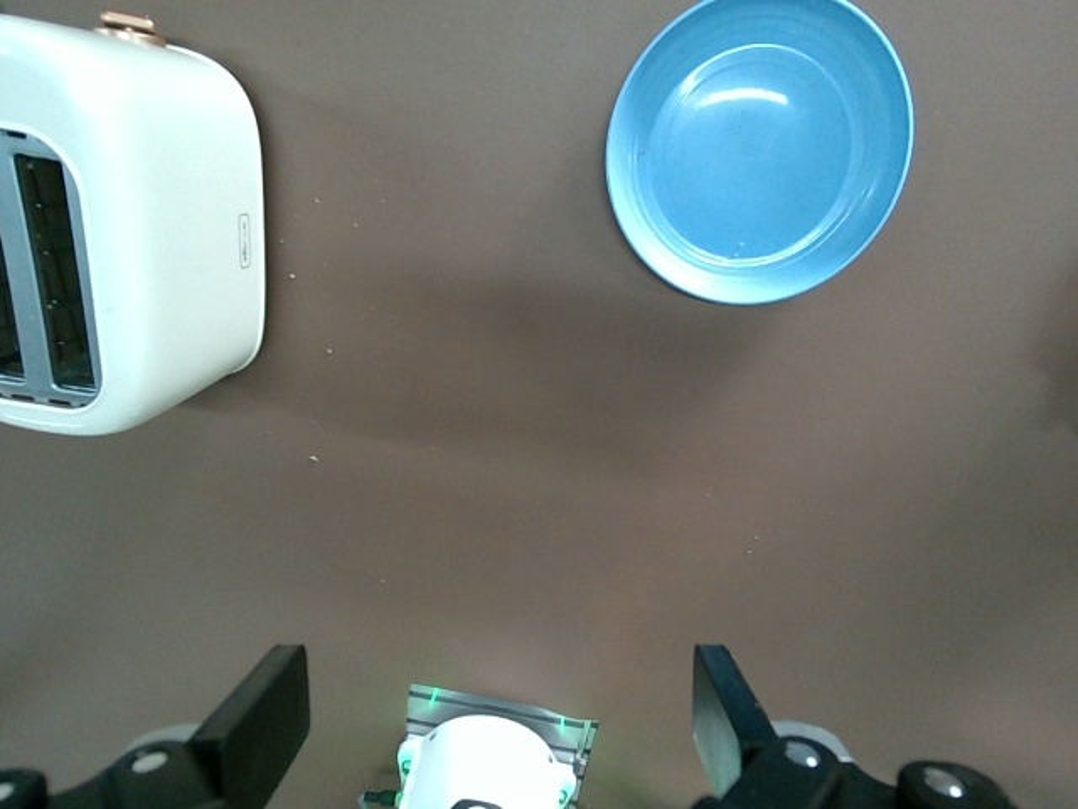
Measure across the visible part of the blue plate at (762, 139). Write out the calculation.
Actual size ≈ 19.7 cm
Edges: (607, 151), (910, 151)
Apparent size = 910 - 607 = 303 px
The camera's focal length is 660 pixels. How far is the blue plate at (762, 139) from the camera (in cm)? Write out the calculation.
Depth = focal length · actual size / apparent size = 660 · 19.7 / 303 = 42.9 cm
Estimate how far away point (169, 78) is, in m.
0.38
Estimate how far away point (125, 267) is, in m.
0.35
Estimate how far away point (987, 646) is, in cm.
59.3
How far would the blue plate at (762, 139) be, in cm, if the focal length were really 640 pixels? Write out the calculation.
Depth = focal length · actual size / apparent size = 640 · 19.7 / 303 = 41.6 cm
